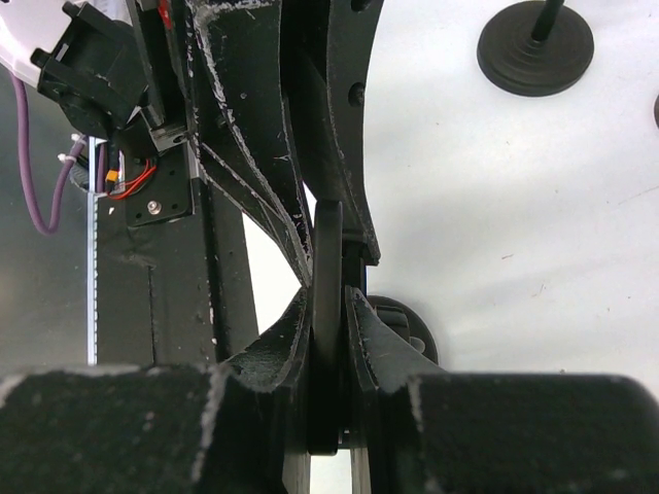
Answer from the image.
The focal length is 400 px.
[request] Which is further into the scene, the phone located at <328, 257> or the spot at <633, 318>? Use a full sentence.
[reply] Of the phone located at <328, 257> and the spot at <633, 318>, the camera is farther from the spot at <633, 318>.
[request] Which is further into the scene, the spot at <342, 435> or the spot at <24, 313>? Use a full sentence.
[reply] Of the spot at <342, 435> and the spot at <24, 313>, the camera is farther from the spot at <24, 313>.
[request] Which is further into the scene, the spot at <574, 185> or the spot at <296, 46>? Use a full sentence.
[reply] Of the spot at <574, 185> and the spot at <296, 46>, the camera is farther from the spot at <574, 185>.
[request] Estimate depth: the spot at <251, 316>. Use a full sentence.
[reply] The depth of the spot at <251, 316> is 38.1 centimetres.
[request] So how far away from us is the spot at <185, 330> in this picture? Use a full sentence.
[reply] The distance from the camera to the spot at <185, 330> is 37.9 centimetres.
